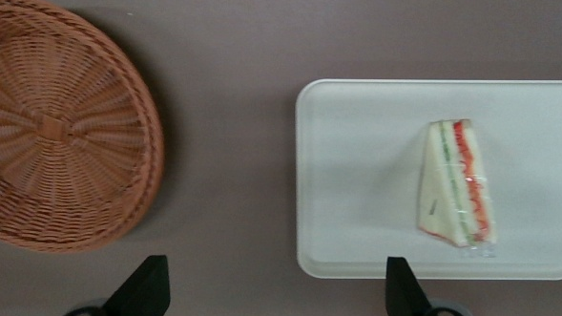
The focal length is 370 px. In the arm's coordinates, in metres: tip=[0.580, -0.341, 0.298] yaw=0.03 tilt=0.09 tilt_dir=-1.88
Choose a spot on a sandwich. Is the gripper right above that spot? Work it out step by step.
Sandwich: pixel (457, 184)
Where the gripper would land: (303, 125)
Error right in the picture ~ 0.165 m
Error up in the picture ~ -0.051 m
Picture right, in the arm's axes = (cos(yaw), sin(yaw)) = (cos(0.03), sin(0.03)) = (1.000, 0.030)
Picture up, in the arm's axes = (-sin(yaw), cos(yaw)) = (-0.030, 1.000)
Move = error right * picture right + error up * picture up = 0.165 * (1.000, 0.030) + (-0.051) * (-0.030, 1.000) = (0.167, -0.046) m
New position = tip + move = (0.580, -0.341) + (0.167, -0.046) = (0.747, -0.387) m
Length of the move = sqrt(0.167**2 + (-0.046)**2) = 0.173 m
Lined up (within 0.02 m)? 0.173 >= 0.02, so no
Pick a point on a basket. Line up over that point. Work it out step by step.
Basket: pixel (67, 123)
Where the gripper would land: (303, 125)
Error right in the picture ~ -0.285 m
Error up in the picture ~ 0.008 m
Picture right, in the arm's axes = (cos(yaw), sin(yaw)) = (cos(0.03), sin(0.03)) = (1.000, 0.030)
Picture up, in the arm's axes = (-sin(yaw), cos(yaw)) = (-0.030, 1.000)
Move = error right * picture right + error up * picture up = -0.285 * (1.000, 0.030) + 0.008 * (-0.030, 1.000) = (-0.285, -0.001) m
New position = tip + move = (0.580, -0.341) + (-0.285, -0.001) = (0.295, -0.342) m
Length of the move = sqrt((-0.285)**2 + (-0.001)**2) = 0.285 m
Lined up before the move (within 0.02 m)? 0.285 >= 0.02, so no
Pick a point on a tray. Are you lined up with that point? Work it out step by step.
Tray: pixel (354, 186)
Where the gripper would land: (303, 125)
Error right in the picture ~ 0.063 m
Error up in the picture ~ -0.080 m
Picture right, in the arm's axes = (cos(yaw), sin(yaw)) = (cos(0.03), sin(0.03)) = (1.000, 0.030)
Picture up, in the arm's axes = (-sin(yaw), cos(yaw)) = (-0.030, 1.000)
Move = error right * picture right + error up * picture up = 0.063 * (1.000, 0.030) + (-0.080) * (-0.030, 1.000) = (0.065, -0.078) m
New position = tip + move = (0.580, -0.341) + (0.065, -0.078) = (0.645, -0.419) m
Length of the move = sqrt(0.065**2 + (-0.078)**2) = 0.102 m
Lined up (within 0.02 m)? 0.102 >= 0.02, so no
